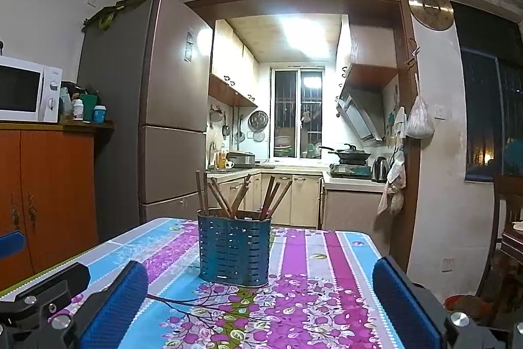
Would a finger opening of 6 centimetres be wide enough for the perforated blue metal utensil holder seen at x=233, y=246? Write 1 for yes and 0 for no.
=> 0
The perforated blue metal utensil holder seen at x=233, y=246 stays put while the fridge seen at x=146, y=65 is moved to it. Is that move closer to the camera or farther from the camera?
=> closer
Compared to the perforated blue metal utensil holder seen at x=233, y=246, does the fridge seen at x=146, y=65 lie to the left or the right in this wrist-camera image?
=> left
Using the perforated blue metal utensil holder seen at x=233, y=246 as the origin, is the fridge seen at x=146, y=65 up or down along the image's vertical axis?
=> up
